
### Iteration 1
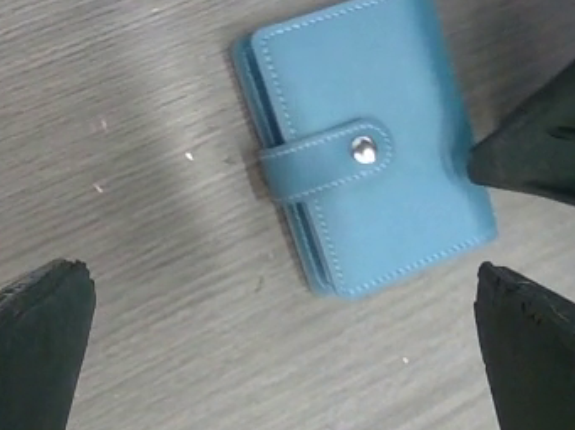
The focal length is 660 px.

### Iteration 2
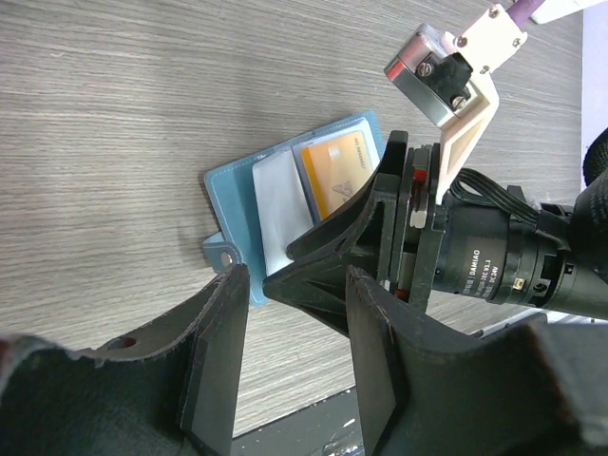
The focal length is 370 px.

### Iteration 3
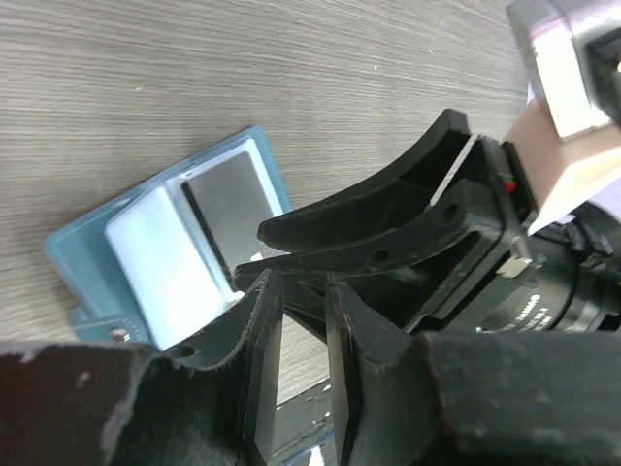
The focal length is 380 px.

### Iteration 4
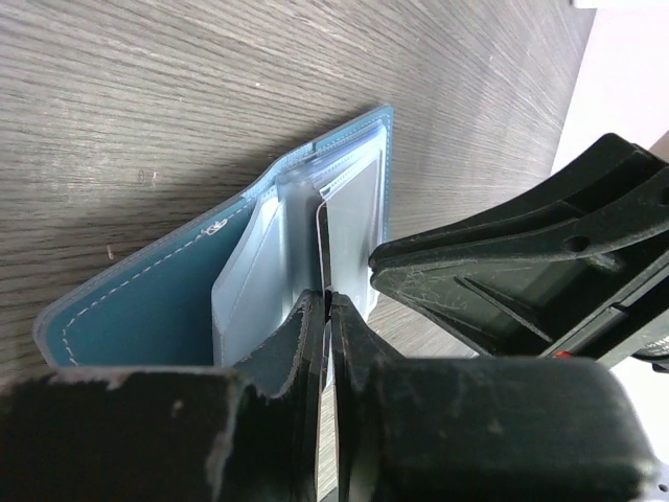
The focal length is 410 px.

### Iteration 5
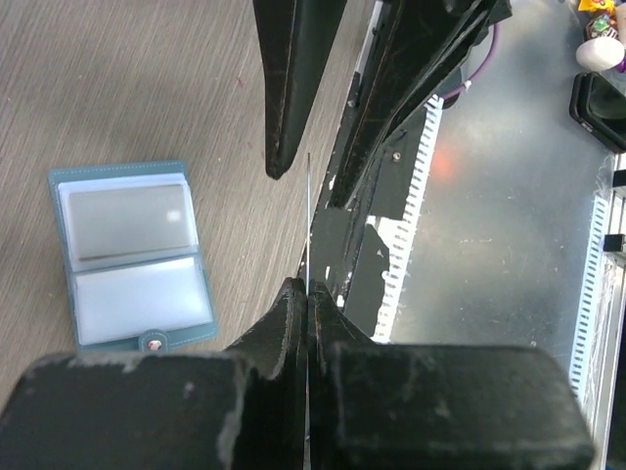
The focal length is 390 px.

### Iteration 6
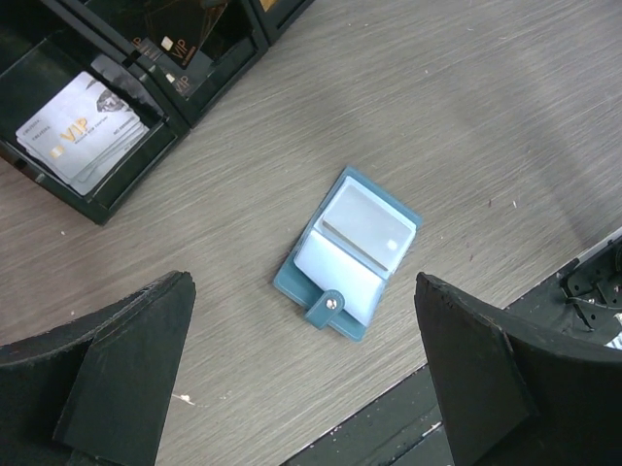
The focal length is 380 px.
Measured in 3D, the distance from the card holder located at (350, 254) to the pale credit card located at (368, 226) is 4 centimeters.
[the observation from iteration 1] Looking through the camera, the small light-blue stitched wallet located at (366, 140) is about 24 centimeters away.
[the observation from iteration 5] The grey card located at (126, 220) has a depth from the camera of 31 centimeters.
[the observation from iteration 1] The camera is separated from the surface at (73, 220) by 24 centimeters.
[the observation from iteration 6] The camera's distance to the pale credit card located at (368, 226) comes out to 40 centimeters.
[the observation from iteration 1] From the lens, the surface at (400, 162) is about 25 centimeters away.
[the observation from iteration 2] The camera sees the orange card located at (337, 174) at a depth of 30 centimeters.
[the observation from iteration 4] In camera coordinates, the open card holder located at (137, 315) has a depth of 11 centimeters.
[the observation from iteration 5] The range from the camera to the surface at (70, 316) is 30 centimeters.
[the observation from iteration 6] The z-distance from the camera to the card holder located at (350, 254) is 39 centimeters.
